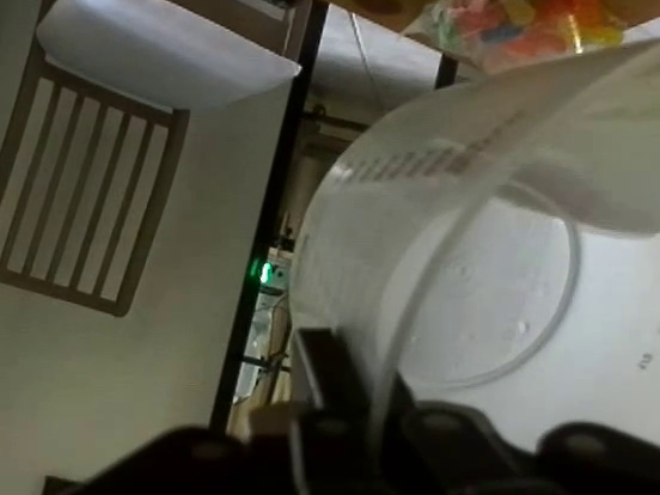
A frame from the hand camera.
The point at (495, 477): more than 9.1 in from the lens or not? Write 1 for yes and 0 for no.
0
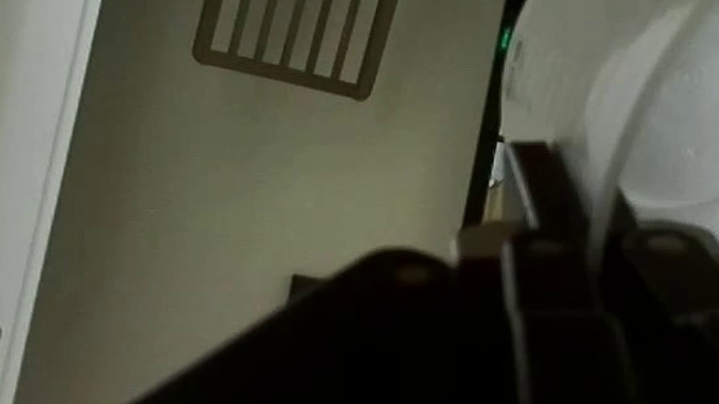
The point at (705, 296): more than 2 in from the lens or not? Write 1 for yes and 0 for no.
1
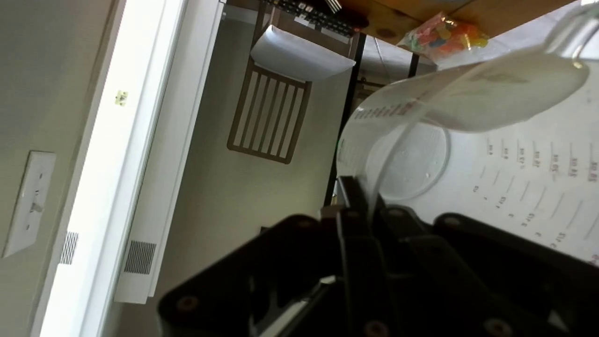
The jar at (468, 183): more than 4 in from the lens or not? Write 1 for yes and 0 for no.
1
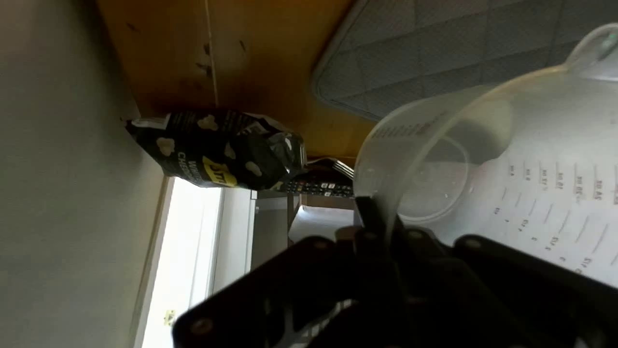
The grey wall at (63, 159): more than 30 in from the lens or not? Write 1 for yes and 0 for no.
0
